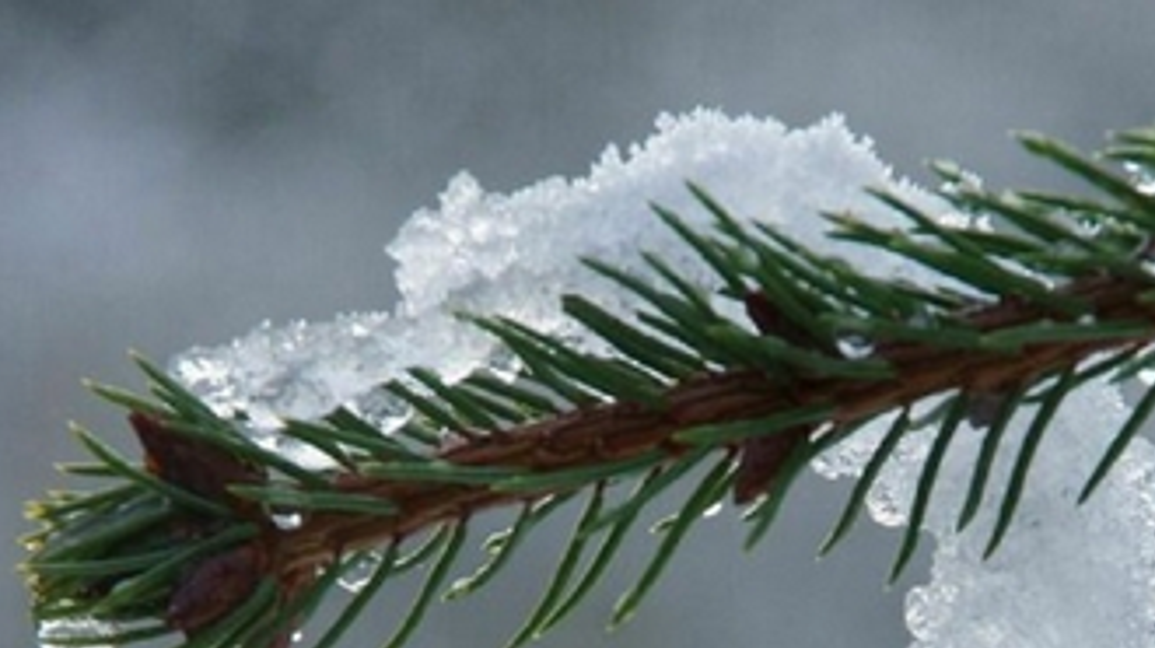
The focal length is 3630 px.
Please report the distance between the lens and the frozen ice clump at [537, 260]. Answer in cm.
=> around 31 cm
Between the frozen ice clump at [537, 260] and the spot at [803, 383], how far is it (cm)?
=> around 3 cm
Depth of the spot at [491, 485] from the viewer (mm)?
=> around 289 mm
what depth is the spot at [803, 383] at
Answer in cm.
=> around 29 cm
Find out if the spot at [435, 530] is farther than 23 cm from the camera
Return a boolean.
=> true
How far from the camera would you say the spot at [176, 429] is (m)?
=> around 0.29 m
